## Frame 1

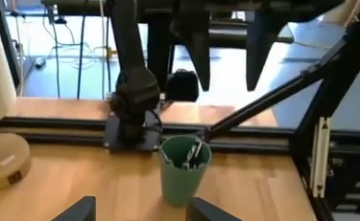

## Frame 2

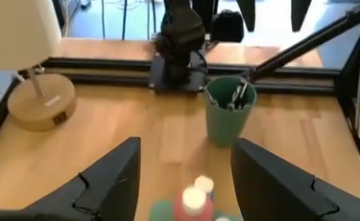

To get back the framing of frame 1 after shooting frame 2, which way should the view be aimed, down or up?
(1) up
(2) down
(1)
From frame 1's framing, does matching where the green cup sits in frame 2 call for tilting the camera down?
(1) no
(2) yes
(2)
